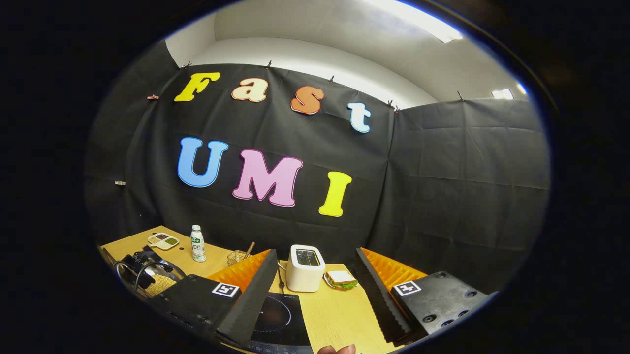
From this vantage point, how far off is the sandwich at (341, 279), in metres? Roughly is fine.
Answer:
0.54
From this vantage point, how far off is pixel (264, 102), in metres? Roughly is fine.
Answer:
0.94
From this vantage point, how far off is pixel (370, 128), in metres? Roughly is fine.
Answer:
1.15
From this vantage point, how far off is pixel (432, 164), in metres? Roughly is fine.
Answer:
0.87
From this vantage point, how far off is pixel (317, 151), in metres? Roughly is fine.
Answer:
1.02
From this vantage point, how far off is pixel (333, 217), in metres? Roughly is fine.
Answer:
1.01
